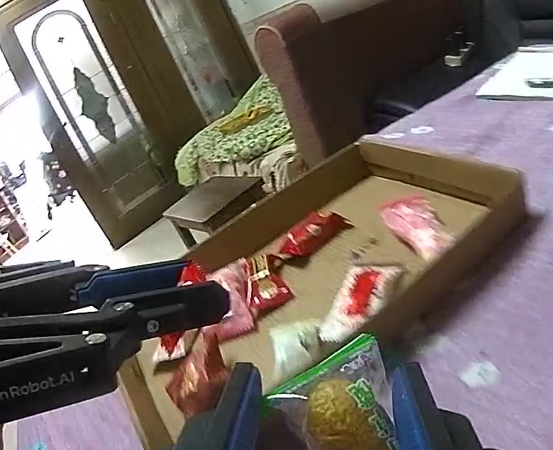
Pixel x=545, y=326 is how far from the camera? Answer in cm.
21.3 cm
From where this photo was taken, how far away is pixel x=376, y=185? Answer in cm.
43.3 cm
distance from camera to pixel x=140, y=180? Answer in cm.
320.6 cm
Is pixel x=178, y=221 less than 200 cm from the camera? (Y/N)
Y
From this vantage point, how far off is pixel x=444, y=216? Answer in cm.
34.3 cm
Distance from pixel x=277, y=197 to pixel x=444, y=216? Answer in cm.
16.0 cm
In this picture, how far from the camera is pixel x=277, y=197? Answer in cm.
43.2 cm
